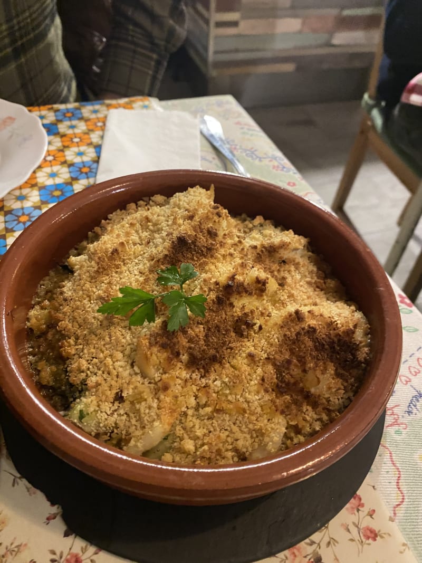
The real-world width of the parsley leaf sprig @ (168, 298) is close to three centimetres.
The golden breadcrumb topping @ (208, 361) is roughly nineteen centimetres across.
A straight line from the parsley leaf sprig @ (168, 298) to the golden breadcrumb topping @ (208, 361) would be four centimetres long.
